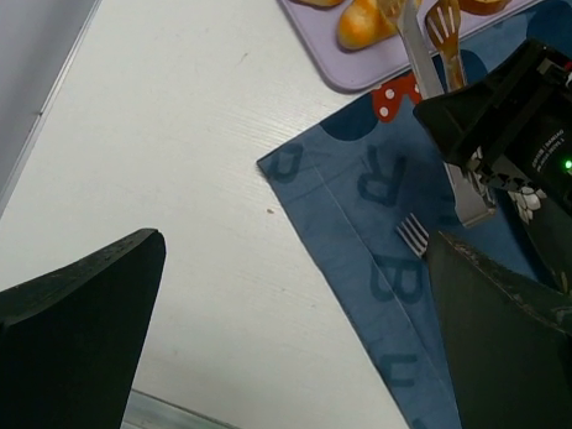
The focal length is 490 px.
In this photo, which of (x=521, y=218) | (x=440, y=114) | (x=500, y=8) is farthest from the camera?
(x=500, y=8)

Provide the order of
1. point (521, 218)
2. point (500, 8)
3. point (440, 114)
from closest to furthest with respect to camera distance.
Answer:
point (440, 114), point (521, 218), point (500, 8)

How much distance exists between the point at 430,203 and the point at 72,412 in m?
0.443

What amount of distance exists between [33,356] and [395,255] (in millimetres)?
435

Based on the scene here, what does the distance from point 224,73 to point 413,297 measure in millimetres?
304

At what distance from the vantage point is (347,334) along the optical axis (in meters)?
0.489

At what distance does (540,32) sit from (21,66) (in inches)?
21.72

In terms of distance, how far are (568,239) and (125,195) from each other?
1.502ft

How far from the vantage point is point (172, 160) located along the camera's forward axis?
1.660 feet

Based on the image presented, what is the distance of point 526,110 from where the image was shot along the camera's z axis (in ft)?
1.011

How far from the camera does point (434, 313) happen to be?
486mm

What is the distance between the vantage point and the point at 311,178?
1.636ft

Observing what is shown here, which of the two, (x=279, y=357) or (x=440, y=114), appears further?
(x=279, y=357)

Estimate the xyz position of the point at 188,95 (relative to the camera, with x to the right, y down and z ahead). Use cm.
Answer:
(-10.3, -12.5, 51.1)

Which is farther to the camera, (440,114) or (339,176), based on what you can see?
(339,176)

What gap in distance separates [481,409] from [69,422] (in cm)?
8.5

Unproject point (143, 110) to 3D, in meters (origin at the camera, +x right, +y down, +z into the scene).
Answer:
(-0.148, -0.109, 0.511)

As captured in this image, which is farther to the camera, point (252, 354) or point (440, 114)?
point (252, 354)

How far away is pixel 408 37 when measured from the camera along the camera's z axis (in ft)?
1.390

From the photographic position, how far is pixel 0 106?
48.8cm

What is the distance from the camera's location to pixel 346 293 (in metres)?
0.489

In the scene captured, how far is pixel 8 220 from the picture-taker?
503 millimetres

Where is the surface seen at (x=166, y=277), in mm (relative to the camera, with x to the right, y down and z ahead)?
(-119, 63, 496)
